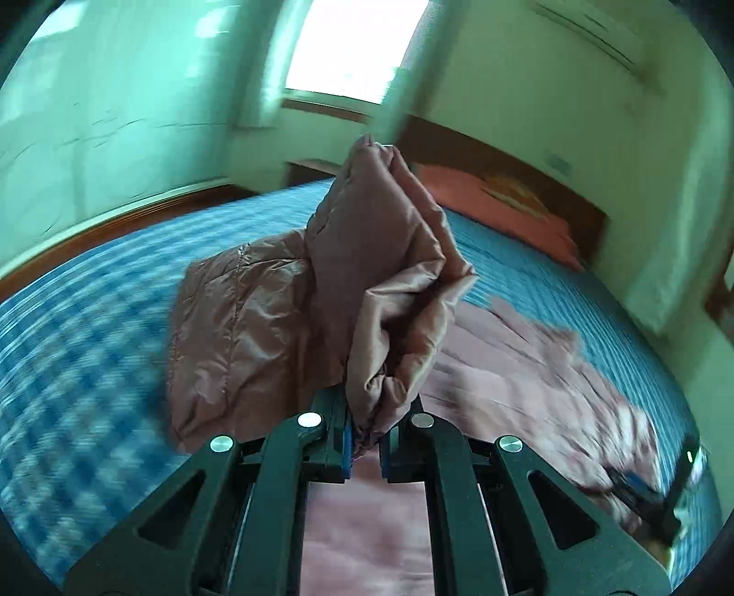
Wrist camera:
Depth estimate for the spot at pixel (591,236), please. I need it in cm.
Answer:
Approximately 132 centimeters.
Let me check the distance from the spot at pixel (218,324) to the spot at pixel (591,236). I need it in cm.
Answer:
Approximately 193 centimeters.
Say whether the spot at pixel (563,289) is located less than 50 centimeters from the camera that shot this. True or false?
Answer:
False.
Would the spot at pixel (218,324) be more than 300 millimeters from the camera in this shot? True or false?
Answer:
False.
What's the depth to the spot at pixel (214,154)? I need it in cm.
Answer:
Approximately 172 centimeters.
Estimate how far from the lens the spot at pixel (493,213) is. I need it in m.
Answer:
Approximately 1.11 meters.
